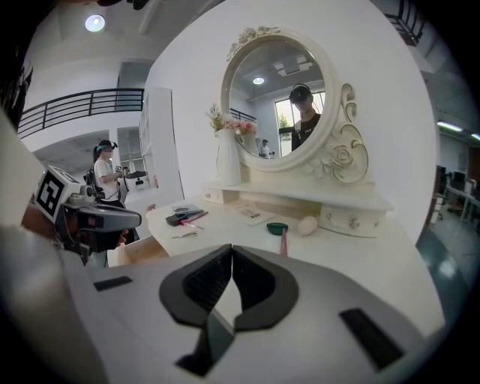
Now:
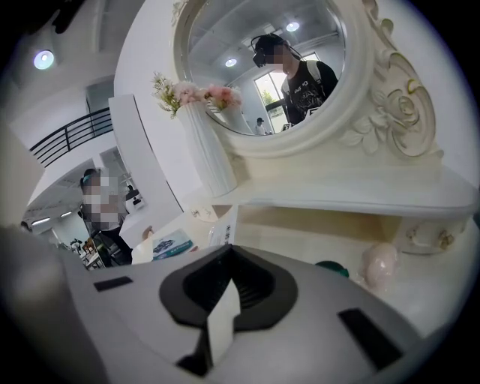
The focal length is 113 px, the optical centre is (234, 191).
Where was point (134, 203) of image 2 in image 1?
[136, 183]
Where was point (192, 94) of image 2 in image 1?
[230, 124]
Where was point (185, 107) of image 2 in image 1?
[224, 130]
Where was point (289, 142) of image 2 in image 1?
[275, 165]
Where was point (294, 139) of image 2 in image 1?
[278, 163]
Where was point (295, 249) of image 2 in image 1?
[265, 218]
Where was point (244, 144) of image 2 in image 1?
[251, 160]
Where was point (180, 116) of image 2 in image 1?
[220, 134]
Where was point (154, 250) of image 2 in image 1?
[174, 211]
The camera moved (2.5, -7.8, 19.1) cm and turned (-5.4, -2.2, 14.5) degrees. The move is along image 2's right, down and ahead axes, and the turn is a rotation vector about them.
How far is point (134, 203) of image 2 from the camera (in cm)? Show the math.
Match in image 1: (136, 183)
Lens distortion: too large to triangulate
Depth by eye ~ 184.9 cm
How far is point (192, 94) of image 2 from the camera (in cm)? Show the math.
Match in image 1: (230, 124)
Lens distortion: too large to triangulate
Depth by eye ~ 20.6 cm
